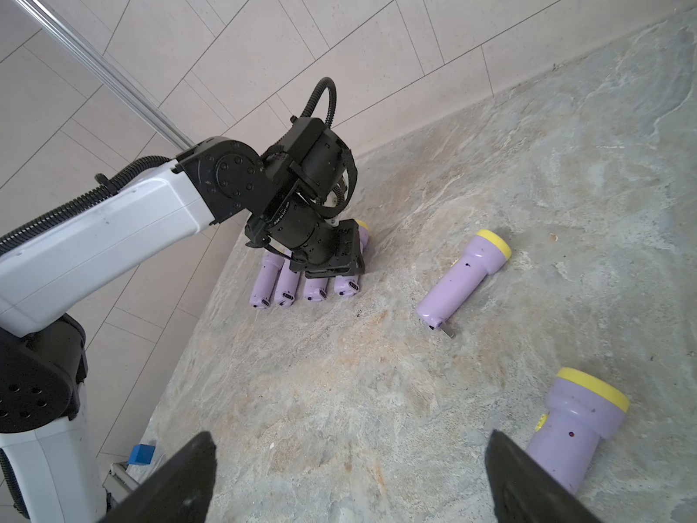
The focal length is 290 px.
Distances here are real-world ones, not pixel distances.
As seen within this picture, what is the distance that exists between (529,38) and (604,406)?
1.689ft

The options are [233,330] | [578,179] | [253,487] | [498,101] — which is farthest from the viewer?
[233,330]

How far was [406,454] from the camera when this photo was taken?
306 millimetres

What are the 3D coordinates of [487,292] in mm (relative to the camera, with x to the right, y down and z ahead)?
(165, 36, 349)

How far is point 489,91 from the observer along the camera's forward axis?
55.2 cm

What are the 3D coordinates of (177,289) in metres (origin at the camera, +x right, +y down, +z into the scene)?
(-0.468, 0.072, 0.796)

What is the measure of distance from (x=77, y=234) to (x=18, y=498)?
0.790 feet

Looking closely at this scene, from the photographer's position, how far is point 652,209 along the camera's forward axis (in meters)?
0.296

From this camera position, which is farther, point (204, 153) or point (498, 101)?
point (498, 101)

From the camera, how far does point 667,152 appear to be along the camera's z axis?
0.316 m

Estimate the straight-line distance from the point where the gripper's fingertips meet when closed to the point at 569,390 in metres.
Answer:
0.220

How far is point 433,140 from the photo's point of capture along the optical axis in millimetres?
562

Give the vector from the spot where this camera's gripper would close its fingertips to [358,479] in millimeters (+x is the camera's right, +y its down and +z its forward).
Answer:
(11, 175, 228)

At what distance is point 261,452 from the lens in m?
0.418

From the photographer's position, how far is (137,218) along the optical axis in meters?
0.252

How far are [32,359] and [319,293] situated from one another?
341mm

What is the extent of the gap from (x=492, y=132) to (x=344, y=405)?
1.479ft

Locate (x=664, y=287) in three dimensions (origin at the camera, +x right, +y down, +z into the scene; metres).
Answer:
(0.277, 0.021, 0.258)

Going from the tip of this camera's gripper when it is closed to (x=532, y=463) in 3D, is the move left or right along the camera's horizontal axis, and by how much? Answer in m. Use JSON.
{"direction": "right", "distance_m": 0.049}

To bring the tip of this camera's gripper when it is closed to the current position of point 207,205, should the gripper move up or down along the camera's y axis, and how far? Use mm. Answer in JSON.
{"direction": "up", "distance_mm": 104}

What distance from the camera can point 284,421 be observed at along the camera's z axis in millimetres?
423

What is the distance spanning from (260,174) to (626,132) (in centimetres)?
42.2

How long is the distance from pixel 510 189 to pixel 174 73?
0.727m

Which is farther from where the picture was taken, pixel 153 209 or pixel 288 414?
pixel 288 414

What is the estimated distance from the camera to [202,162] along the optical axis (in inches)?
10.59

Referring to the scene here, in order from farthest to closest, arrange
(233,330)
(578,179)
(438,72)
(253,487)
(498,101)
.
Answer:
(233,330)
(438,72)
(498,101)
(253,487)
(578,179)
